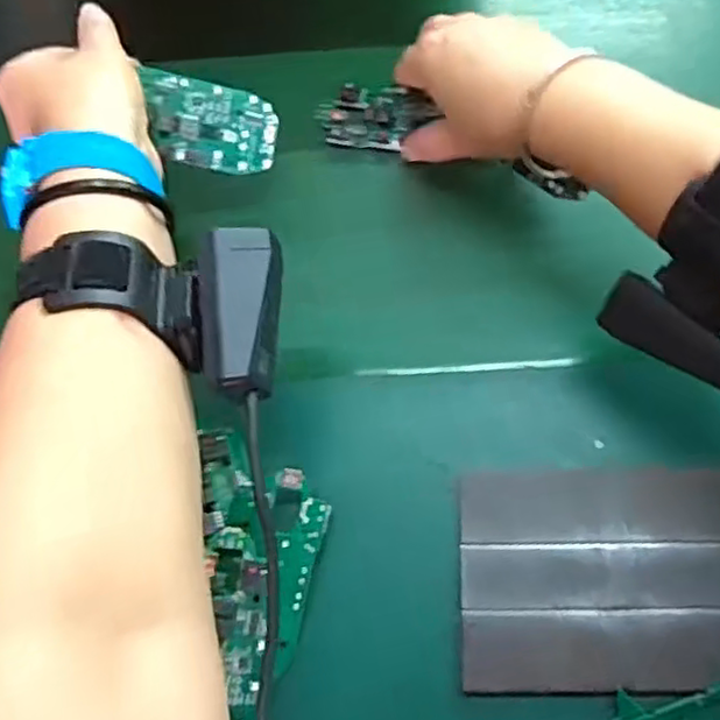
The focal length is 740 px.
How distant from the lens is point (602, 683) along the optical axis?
1.084 feet

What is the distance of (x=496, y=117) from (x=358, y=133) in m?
0.115

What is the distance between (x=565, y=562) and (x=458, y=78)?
9.52 inches

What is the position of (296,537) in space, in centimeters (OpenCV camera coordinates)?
(-2.7, 8.5, 36.2)

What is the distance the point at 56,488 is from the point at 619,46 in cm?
41.5

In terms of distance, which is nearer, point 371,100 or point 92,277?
point 92,277

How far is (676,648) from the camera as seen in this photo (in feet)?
1.071

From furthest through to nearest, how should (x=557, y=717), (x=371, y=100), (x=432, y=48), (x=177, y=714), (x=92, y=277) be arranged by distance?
(x=371, y=100) > (x=432, y=48) > (x=557, y=717) > (x=92, y=277) > (x=177, y=714)

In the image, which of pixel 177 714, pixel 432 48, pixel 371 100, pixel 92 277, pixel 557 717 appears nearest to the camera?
pixel 177 714

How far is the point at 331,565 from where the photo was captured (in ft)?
1.248

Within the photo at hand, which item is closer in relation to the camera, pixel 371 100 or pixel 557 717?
pixel 557 717

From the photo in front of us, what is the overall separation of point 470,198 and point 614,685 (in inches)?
10.69

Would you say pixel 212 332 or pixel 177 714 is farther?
pixel 212 332

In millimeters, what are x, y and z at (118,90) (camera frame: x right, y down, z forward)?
(-110, -127, 362)

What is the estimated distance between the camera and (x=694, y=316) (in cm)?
30.4

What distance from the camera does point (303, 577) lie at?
359 millimetres

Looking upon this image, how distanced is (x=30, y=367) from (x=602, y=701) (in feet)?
0.906

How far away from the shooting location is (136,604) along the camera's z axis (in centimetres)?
23.2

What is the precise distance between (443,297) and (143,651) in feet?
0.861

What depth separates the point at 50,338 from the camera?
0.276m

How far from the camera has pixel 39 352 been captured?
27.3 centimetres

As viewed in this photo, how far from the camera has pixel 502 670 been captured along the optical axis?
1.110 ft

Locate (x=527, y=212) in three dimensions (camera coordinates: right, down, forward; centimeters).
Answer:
(10.0, -8.7, 42.3)
